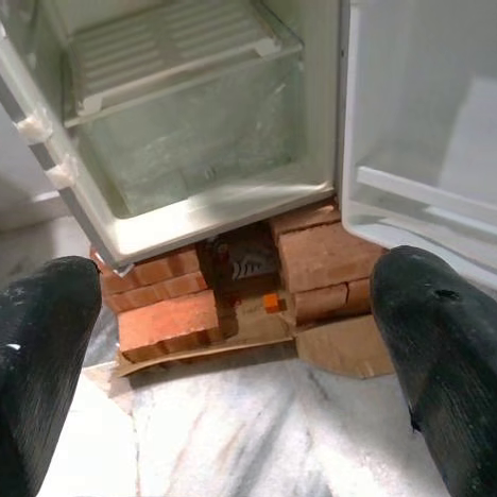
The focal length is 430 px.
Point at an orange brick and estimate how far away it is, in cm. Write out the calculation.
Position in the image: (184, 323)
Edges: (120, 338), (216, 315)
Size in pixels = √((216 − 120)² + (338 − 315)²) = 99 px
Actual size ≈ 20.4 cm
Distance = focal length × actual size / size in pixels = 430 × 20.4 / 99 = 88.6 cm
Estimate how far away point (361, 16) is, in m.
0.43
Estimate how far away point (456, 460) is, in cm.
6.9
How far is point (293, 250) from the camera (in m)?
0.78
